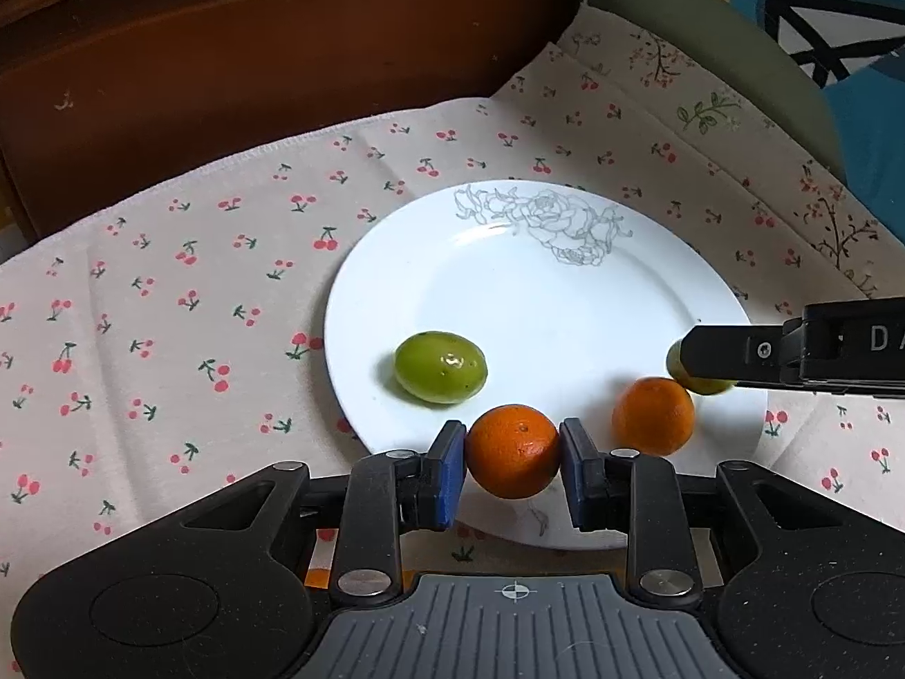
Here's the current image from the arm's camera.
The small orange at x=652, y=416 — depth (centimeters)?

18.6 centimeters

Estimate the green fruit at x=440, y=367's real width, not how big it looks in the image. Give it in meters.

0.036 meters

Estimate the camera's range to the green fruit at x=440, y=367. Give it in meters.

0.188 meters

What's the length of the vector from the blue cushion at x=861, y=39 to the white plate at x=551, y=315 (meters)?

0.226 meters

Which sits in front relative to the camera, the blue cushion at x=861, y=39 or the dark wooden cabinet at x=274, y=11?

the blue cushion

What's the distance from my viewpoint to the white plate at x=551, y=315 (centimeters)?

24.3 centimeters

